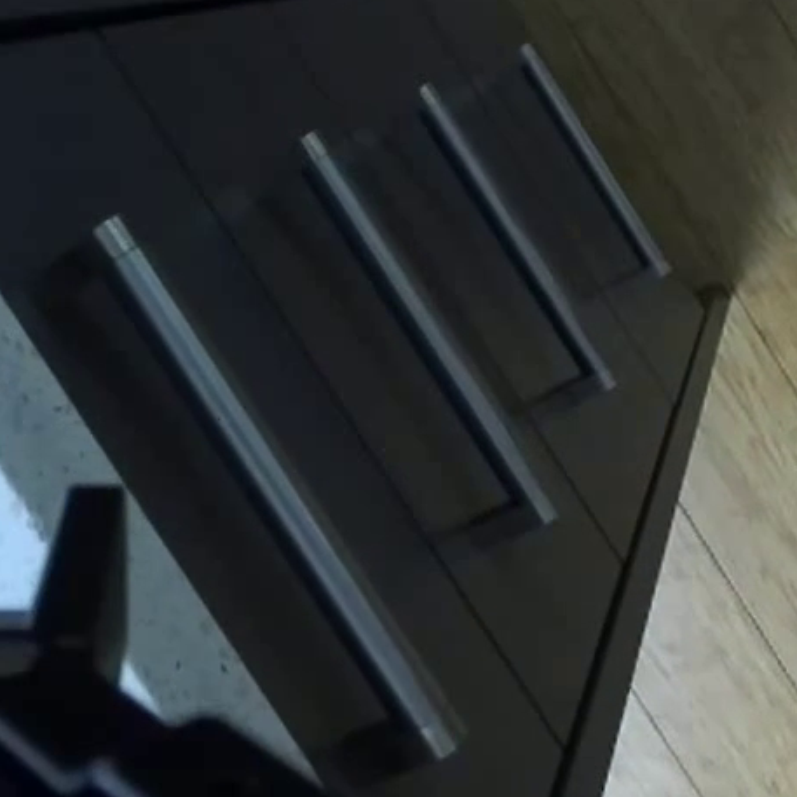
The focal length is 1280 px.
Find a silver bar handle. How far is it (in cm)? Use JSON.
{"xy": [524, 511], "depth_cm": 48.1}
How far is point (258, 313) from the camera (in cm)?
43.5
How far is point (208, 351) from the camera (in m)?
0.343
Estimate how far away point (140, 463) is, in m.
0.338
